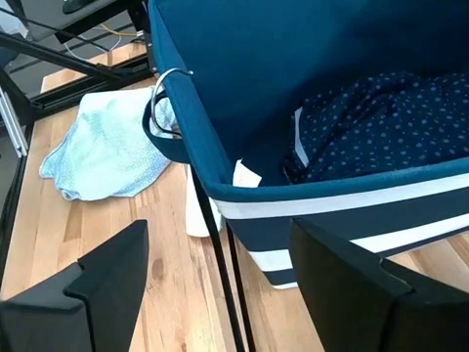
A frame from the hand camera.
Question: How deep is the navy dotted cloth near (x=403, y=122) relative to the fingertips, in the gripper's pointing direction (centimeters)?
Answer: 24.9

Question: Give me the side offset to the navy dotted cloth near (x=403, y=122), measured from the fingertips. In centimeters, please. Count right as positive.
Answer: +21.8

